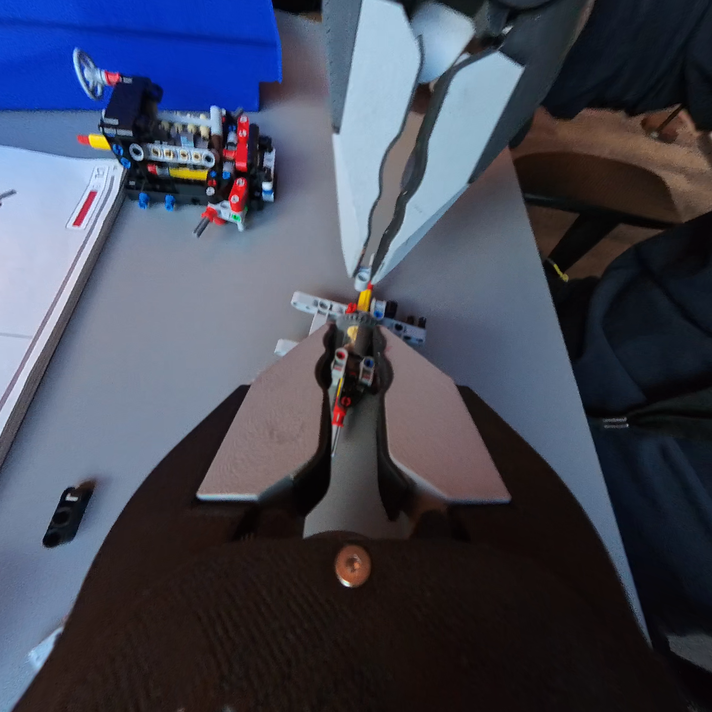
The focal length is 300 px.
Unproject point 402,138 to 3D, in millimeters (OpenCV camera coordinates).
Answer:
(46, -213, 294)

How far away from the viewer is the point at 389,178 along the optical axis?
0.27m

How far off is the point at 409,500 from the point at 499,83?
0.501ft

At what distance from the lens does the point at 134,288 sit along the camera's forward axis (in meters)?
0.18

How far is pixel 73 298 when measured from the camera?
17.1 cm

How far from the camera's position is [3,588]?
0.12 metres

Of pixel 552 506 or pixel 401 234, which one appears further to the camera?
pixel 401 234

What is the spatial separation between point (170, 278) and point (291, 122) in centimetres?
18.9

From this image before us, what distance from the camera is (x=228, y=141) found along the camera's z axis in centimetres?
21.0

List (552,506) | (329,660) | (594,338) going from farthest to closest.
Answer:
(594,338), (552,506), (329,660)

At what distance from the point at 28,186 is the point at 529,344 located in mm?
353

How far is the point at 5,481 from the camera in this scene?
13.6 centimetres

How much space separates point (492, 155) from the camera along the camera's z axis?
0.13m

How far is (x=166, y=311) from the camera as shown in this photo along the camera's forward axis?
18.1 cm

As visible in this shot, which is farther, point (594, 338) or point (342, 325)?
point (594, 338)

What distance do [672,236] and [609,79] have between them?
141 millimetres

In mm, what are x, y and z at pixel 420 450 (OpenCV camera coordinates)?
(16, 23, 74)
